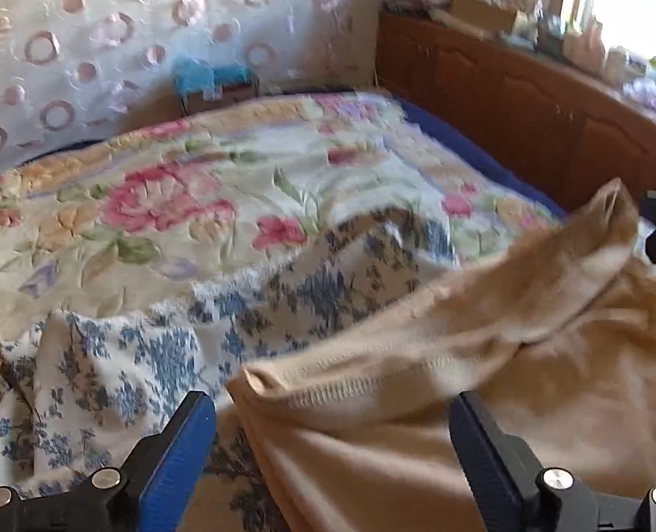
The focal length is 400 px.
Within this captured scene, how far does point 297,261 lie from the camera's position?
22.90 inches

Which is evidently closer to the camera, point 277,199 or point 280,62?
point 277,199

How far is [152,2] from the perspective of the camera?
4.084 feet

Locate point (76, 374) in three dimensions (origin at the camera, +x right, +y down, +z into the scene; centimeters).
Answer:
(-26.7, 10.9, 35.4)

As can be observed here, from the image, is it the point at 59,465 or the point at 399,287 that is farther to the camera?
the point at 399,287

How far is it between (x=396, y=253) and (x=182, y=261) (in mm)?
342

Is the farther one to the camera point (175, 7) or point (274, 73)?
point (274, 73)

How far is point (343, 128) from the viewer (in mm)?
1041

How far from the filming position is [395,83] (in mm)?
1829

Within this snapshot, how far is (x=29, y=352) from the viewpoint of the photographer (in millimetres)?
383

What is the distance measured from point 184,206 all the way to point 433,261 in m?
0.49

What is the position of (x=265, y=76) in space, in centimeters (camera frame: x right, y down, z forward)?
(-27.9, -86.2, 167.1)

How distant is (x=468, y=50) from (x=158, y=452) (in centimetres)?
171.4

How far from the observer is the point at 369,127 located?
3.489ft

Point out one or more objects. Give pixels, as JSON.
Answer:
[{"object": "beige garment", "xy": [504, 383]}]

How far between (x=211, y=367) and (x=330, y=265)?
196 millimetres

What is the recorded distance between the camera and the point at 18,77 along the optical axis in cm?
110.6

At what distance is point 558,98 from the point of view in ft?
3.73
